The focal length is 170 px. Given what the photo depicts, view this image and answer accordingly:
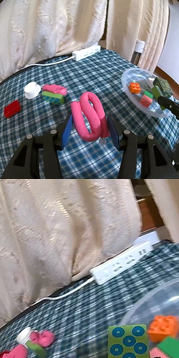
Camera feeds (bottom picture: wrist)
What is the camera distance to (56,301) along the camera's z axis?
546 millimetres

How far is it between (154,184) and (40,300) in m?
0.54

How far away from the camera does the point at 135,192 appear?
55.6 cm

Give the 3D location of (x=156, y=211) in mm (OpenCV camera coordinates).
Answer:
(208, -203, 536)

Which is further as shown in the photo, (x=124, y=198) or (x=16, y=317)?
(x=16, y=317)

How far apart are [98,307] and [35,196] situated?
1.173 ft

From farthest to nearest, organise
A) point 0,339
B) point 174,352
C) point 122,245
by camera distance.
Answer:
1. point 0,339
2. point 122,245
3. point 174,352

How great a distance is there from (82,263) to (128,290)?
0.22 m

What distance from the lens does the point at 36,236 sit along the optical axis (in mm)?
470

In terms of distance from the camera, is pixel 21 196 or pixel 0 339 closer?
pixel 21 196

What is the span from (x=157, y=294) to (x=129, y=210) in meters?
0.26

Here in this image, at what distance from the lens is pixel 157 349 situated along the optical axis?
152 millimetres

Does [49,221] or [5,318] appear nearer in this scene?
[49,221]

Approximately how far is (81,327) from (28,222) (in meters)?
0.32

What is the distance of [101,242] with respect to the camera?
0.44m

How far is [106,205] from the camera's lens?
15.80 inches

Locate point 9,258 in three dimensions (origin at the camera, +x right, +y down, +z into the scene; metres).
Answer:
(-0.278, -0.051, 0.565)

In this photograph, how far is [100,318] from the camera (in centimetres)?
32.0

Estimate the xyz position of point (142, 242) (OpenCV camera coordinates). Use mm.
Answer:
(147, -78, 484)

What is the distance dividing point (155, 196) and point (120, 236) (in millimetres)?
185

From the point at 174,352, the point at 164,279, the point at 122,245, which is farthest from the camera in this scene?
the point at 122,245

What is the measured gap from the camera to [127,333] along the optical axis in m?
0.12

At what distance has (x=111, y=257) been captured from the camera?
0.47 meters
